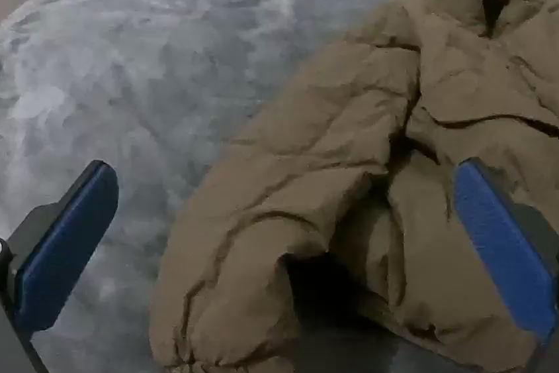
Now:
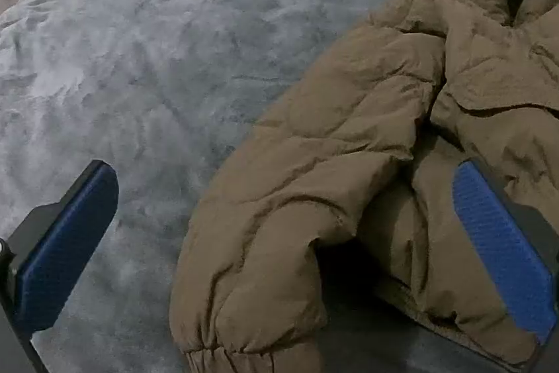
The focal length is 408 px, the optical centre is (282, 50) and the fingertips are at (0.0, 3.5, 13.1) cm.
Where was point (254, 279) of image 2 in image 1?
[227, 295]
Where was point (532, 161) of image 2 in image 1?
[507, 171]
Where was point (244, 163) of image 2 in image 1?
[220, 181]
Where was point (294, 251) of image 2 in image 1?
[265, 267]
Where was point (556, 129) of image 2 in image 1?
[531, 138]
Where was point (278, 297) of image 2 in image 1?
[250, 312]
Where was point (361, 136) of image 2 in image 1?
[336, 151]
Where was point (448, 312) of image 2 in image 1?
[426, 324]
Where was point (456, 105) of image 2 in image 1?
[430, 118]
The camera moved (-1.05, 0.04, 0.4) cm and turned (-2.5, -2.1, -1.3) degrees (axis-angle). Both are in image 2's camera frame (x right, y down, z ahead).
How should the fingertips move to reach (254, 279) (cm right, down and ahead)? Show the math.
Same point in image 1: (227, 295)
Lens distortion: too large to triangulate
Estimated depth ~ 18.7 cm
Right of the camera ~ -1.5 cm
Down from the camera ~ 11.9 cm
Offset = (right, down, depth) - fingertips = (-1.5, 11.9, 18.7) - (0.0, 3.5, 13.1) = (-1.5, 8.4, 5.6) cm
Would the fingertips close on that exact spot? no
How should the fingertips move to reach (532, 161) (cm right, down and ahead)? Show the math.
Same point in image 1: (507, 171)
Lens distortion: too large to triangulate
Estimated depth ~ 24.8 cm
Right of the camera ~ 18.2 cm
Down from the camera ~ 8.0 cm
Offset = (right, down, depth) - fingertips = (18.2, 8.0, 24.8) - (0.0, 3.5, 13.1) = (18.2, 4.5, 11.7) cm
Would the fingertips close on that exact spot? no
